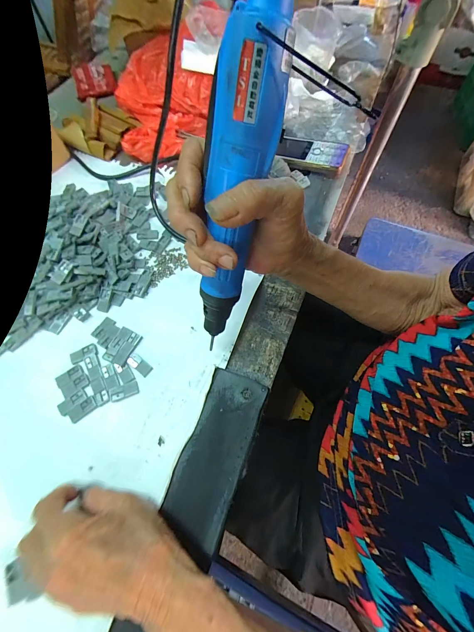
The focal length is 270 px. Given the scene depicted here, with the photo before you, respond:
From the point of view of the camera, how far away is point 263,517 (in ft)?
0.915

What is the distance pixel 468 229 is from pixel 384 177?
444mm

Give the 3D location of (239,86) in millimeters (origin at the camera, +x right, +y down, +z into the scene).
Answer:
(1, -112, 133)

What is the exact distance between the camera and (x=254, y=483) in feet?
0.950

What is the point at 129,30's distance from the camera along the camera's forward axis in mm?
567

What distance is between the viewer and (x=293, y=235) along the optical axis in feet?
0.615

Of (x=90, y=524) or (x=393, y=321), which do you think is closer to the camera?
(x=90, y=524)

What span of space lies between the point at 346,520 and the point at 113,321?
325mm

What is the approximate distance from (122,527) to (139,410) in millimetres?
103

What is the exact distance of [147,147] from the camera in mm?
451

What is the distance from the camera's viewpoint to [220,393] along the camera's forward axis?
26.6 centimetres

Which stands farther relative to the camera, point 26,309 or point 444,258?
point 444,258

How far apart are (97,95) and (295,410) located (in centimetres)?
72.5

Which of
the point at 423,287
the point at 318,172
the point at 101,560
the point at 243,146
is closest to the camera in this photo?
the point at 243,146

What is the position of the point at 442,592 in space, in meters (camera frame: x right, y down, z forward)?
(0.126, 0.170, 0.167)

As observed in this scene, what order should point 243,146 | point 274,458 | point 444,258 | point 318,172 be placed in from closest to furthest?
point 243,146 < point 274,458 < point 318,172 < point 444,258

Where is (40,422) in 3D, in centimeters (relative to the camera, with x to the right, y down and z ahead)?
(-19.7, 10.7, 27.2)

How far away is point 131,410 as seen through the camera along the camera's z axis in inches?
10.77

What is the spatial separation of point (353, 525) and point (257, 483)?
0.097 m

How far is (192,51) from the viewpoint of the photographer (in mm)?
454

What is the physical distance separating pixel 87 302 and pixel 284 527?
0.329m

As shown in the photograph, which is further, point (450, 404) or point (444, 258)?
point (444, 258)

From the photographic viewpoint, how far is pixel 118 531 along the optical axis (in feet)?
0.599
